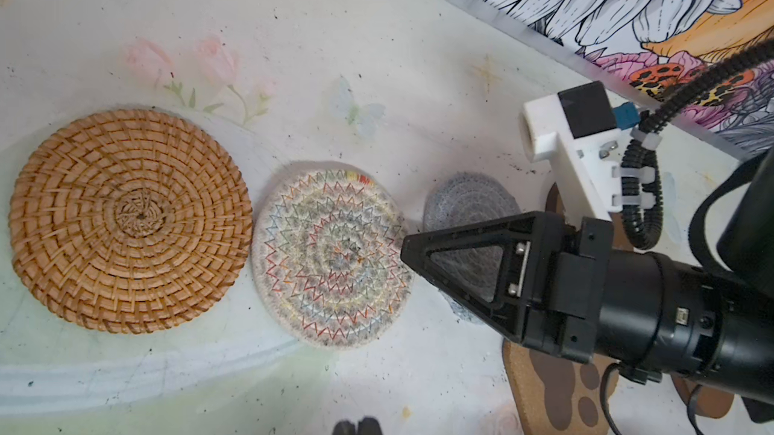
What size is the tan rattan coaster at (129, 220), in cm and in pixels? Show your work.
True size ≈ 10.5 cm
Edges: (131, 109), (131, 332)
Apparent size = 332 - 109 = 223 px
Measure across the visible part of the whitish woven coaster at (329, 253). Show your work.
True size ≈ 10.6 cm
Edges: (327, 348), (335, 163)
Apparent size = sqrt((335 - 327)^2 + (348 - 163)^2) = 185 px
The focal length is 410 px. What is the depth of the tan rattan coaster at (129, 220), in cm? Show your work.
Depth = focal length * true size / apparent size = 410 * 10.5 / 223 = 19.3 cm
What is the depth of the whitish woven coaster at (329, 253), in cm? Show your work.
Depth = focal length * true size / apparent size = 410 * 10.6 / 185 = 23.5 cm
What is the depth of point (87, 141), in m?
0.199
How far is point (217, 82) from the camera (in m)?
0.243
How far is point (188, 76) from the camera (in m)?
0.235
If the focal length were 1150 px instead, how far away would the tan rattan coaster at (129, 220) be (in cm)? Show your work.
Depth = focal length * true size / apparent size = 1150 * 10.5 / 223 = 54.1 cm
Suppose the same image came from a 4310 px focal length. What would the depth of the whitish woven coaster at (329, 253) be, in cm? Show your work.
Depth = focal length * true size / apparent size = 4310 * 10.6 / 185 = 247.0 cm
